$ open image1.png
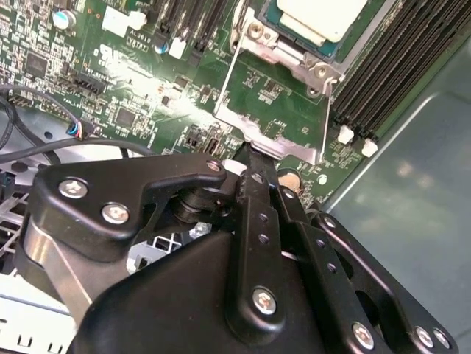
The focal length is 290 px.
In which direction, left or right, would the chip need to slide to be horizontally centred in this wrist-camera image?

right

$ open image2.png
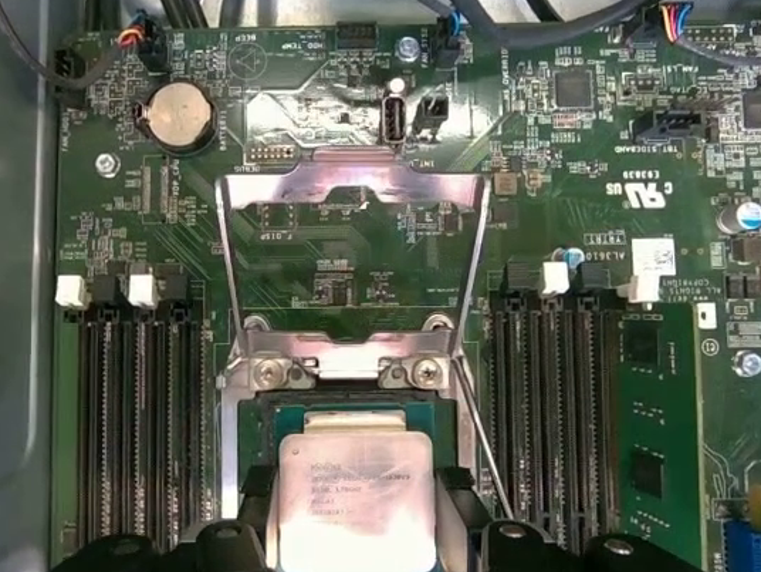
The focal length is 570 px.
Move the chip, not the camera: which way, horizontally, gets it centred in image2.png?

left

